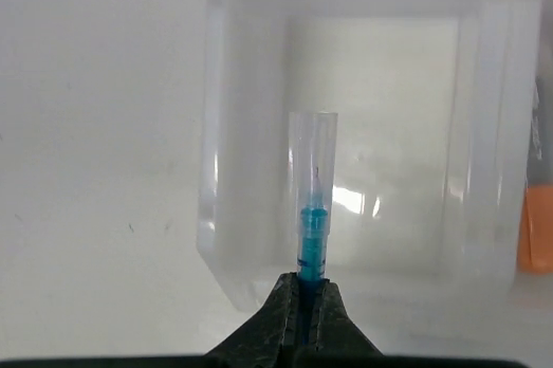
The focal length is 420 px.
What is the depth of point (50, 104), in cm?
27.4
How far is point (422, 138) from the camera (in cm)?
23.3
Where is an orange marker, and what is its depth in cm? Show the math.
Location: (542, 238)
Endpoints: (542, 78), (542, 273)
Size in pixels = 273 - 78 = 195 px
Physical size ≈ 9.9 cm
Depth = focal length × physical size / size in pixels = 420 × 9.9 / 195 = 21.3 cm
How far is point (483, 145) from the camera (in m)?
0.155
